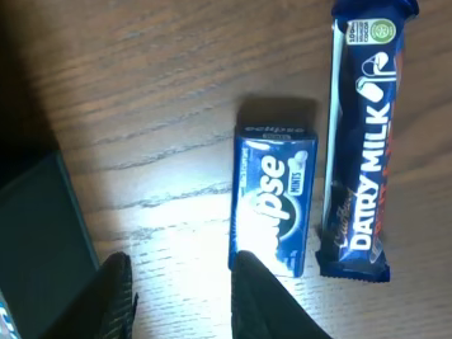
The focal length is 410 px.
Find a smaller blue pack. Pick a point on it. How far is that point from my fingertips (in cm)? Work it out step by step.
Where the fingertips would meet: pixel (175, 284), depth ≈ 9.5 cm
Smaller blue pack: pixel (274, 149), depth ≈ 19.3 cm
Ahead = object depth − fingertip depth = 19.3 − 9.5 = 9.8 cm
Right of the fingertips ≈ 4.6 cm
Down from the fingertips ≈ -2.7 cm
Total distance = √(ahead² + right² + down²) = √(9.8² + 4.6² + (-2.7)²) = 11.2 cm
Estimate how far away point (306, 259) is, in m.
0.232
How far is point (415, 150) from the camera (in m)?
0.205
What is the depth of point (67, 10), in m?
0.211
